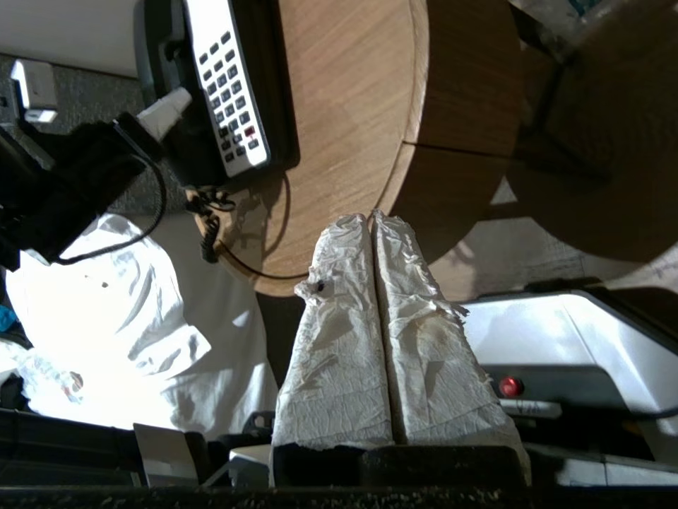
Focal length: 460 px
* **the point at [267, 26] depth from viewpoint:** 42.1 cm.
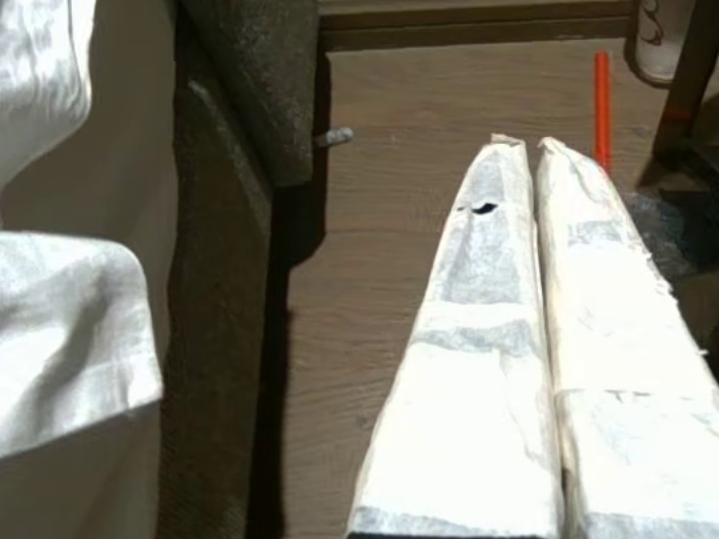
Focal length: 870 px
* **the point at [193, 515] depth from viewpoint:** 52.0 cm.
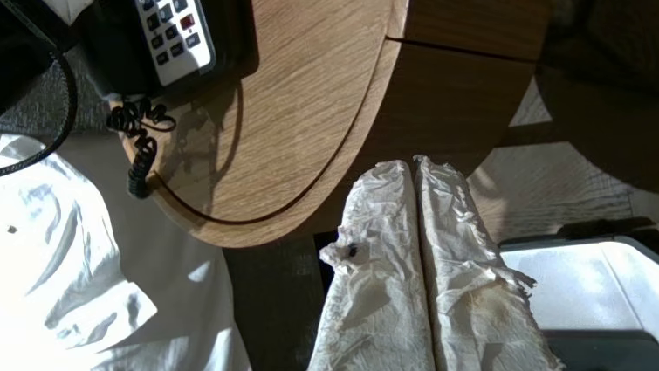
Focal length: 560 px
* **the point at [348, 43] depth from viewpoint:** 31.8 cm.
